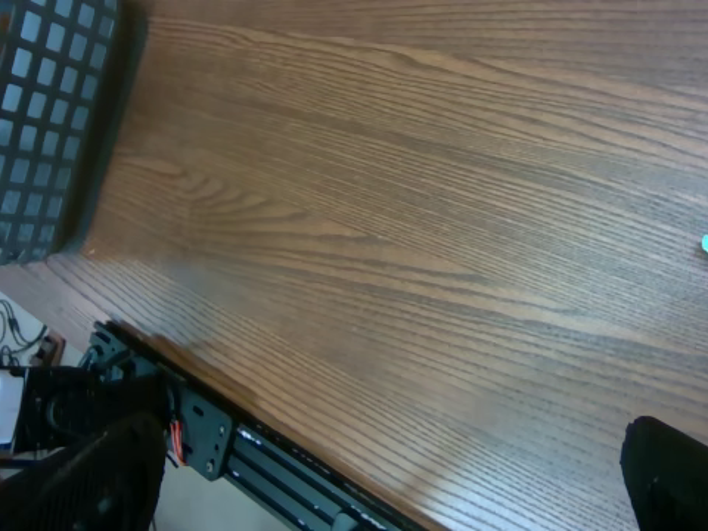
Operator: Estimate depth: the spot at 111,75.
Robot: 58.8 cm
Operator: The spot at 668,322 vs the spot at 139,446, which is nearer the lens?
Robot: the spot at 139,446
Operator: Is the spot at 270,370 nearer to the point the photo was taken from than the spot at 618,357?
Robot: no
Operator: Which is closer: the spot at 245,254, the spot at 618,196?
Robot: the spot at 618,196
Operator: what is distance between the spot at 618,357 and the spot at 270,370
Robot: 30.6 cm
